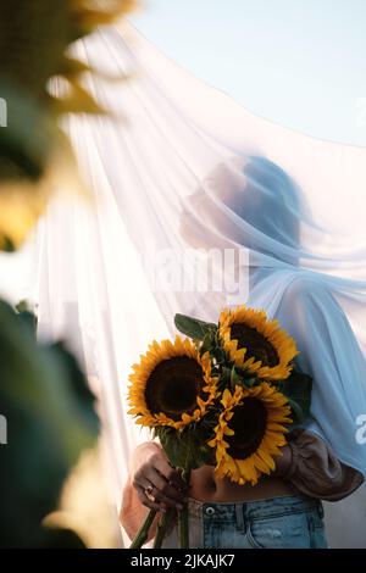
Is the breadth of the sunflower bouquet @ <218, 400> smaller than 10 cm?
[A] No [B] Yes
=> [A] No
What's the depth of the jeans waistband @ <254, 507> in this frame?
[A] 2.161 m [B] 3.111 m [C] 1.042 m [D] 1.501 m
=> [A] 2.161 m
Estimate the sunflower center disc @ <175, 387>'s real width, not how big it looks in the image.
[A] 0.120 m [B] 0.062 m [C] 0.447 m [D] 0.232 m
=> [A] 0.120 m
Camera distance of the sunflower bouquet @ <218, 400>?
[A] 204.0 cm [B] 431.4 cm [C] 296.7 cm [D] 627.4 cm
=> [A] 204.0 cm
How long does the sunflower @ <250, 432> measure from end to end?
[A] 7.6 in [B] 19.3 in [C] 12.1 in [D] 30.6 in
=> [A] 7.6 in
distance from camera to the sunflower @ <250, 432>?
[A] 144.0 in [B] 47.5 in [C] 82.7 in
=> [C] 82.7 in
